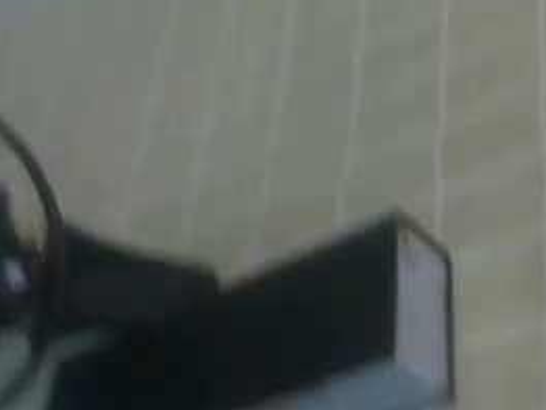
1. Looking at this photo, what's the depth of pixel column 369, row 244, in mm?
440 millimetres.
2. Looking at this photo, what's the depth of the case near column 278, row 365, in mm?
436 millimetres.
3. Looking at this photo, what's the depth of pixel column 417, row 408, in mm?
428 millimetres.
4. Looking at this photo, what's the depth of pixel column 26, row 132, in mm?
791 millimetres.
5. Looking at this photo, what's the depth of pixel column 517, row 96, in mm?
507 millimetres.
